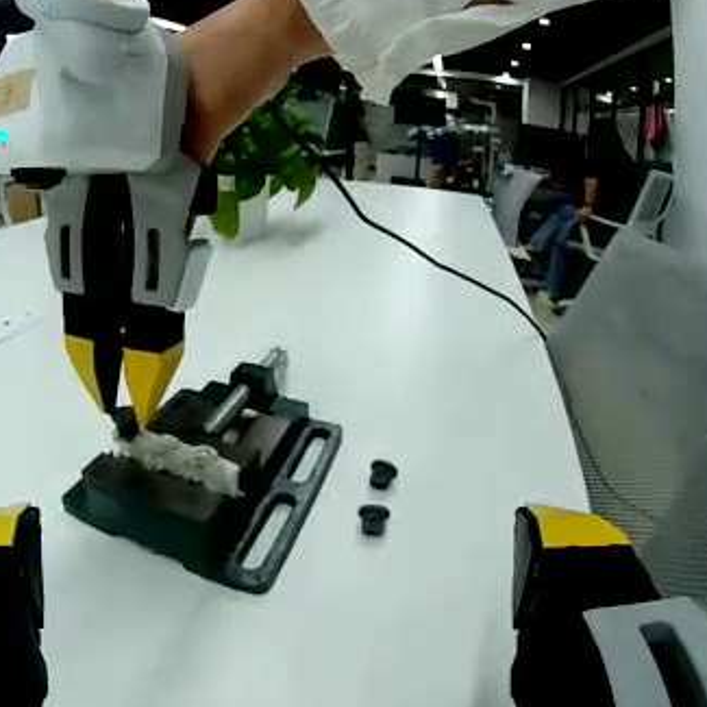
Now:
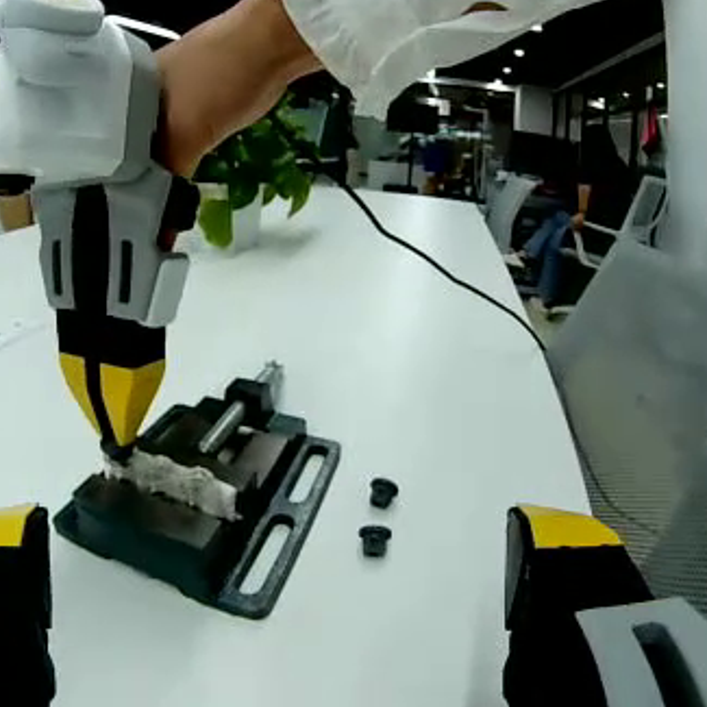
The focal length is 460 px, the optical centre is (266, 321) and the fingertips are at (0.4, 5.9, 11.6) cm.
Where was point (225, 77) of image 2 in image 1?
[243, 65]
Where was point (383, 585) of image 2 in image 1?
[383, 563]
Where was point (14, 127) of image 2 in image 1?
[56, 120]
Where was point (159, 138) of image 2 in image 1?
[187, 129]
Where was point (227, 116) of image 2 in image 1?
[244, 105]
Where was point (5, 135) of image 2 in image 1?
[46, 129]
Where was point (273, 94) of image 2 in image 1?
[280, 82]
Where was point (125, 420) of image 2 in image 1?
[148, 401]
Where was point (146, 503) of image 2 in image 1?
[153, 480]
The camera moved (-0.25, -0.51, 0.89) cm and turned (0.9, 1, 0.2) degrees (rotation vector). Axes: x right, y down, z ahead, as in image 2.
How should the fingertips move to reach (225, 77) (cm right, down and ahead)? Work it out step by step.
Same point in image 1: (243, 65)
Lens distortion: too large to triangulate
Depth ≈ 17.6 cm
Right of the camera ≈ -1.8 cm
Down from the camera ≈ -10.4 cm
Offset = (right, down, depth) - fingertips = (-1.8, -10.4, 17.6) - (0.4, 5.9, 11.6) = (-2.2, -16.3, 6.0) cm
If I closed now, would that point be between the fingertips? no
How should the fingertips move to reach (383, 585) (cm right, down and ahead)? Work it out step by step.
Same point in image 1: (383, 563)
Lens distortion: too large to triangulate
Depth ≈ 21.8 cm
Right of the camera ≈ 6.5 cm
Down from the camera ≈ 14.6 cm
Offset = (right, down, depth) - fingertips = (6.5, 14.6, 21.8) - (0.4, 5.9, 11.6) = (6.1, 8.7, 10.2) cm
If I closed now, would that point be between the fingertips? no
